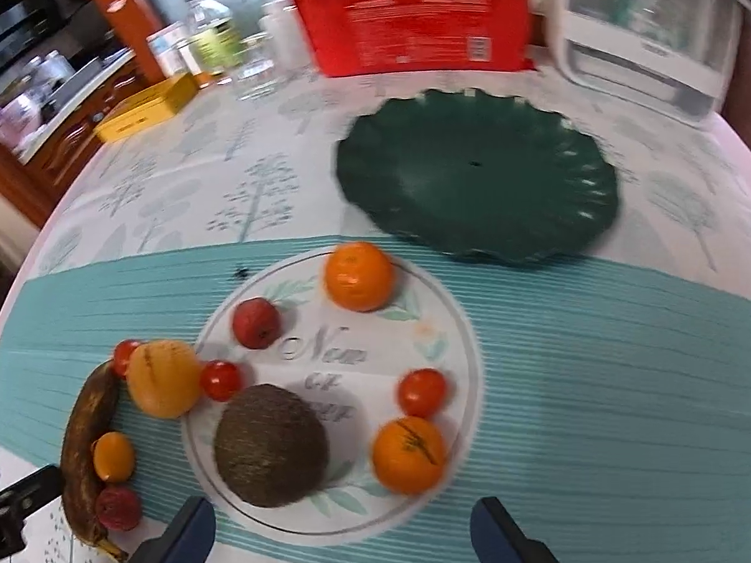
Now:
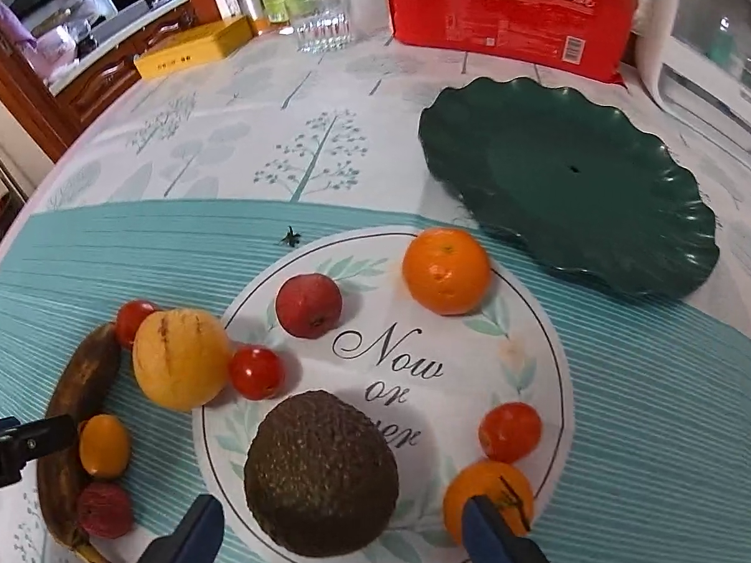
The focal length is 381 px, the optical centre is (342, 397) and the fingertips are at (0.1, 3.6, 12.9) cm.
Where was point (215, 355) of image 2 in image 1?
[189, 372]
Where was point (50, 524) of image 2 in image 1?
[74, 528]
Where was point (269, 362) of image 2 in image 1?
[231, 371]
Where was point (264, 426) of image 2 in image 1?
[223, 419]
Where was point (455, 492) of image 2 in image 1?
[379, 449]
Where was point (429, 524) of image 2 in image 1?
[368, 479]
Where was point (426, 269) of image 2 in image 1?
[336, 278]
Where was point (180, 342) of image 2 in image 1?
[160, 365]
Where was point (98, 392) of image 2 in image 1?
[104, 417]
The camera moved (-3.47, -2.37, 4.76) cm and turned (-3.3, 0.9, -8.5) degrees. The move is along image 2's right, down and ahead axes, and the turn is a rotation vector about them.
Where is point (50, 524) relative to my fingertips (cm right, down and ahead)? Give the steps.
In image 1: (74, 528)
Lens distortion: too large to triangulate
Depth ~ 16.6 cm
Right of the camera ~ -17.2 cm
Down from the camera ~ 7.5 cm
From the fingertips = (right, down, depth) - fingertips = (-17.2, 7.5, 16.6) - (0.1, 3.6, 12.9) = (-17.3, 3.9, 3.7) cm
Would the fingertips close on that exact spot? no
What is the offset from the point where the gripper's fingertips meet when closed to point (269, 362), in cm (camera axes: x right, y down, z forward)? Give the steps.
In image 1: (231, 371)
Lens distortion: too large to triangulate
Depth ~ 18.1 cm
Right of the camera = (x - centre x) * depth / focal length = (269 - 342) * 18.1 / 381 = -3.5 cm
Down from the camera = (y - centre y) * depth / focal length = (362 - 397) * 18.1 / 381 = -1.7 cm
From the fingertips = (right, down, depth) - fingertips = (-3.5, -1.7, 18.1) - (0.1, 3.6, 12.9) = (-3.6, -5.3, 5.2) cm
Would the fingertips close on that exact spot? no
